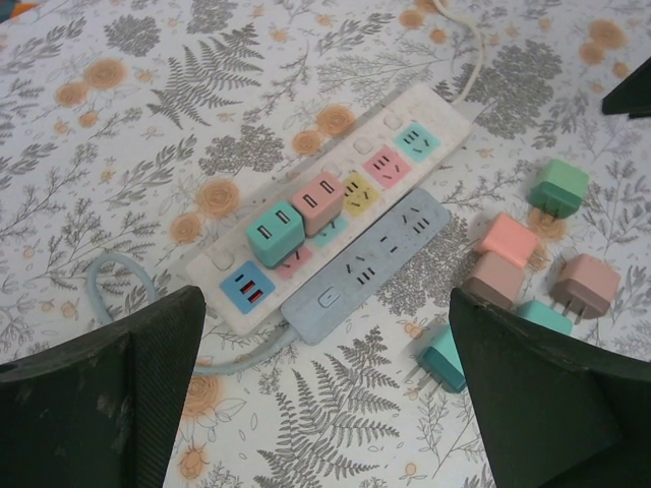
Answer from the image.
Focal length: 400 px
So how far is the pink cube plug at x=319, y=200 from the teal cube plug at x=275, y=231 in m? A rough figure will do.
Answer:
0.04 meters.
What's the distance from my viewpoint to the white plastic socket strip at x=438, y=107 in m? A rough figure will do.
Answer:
0.40 meters.
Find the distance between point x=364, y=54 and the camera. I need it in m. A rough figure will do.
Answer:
0.45 meters.
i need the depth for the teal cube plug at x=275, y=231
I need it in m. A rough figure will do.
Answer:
0.30 meters.
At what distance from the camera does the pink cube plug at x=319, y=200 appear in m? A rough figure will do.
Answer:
0.31 meters.
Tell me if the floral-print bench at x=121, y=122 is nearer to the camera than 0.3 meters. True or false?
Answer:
False.
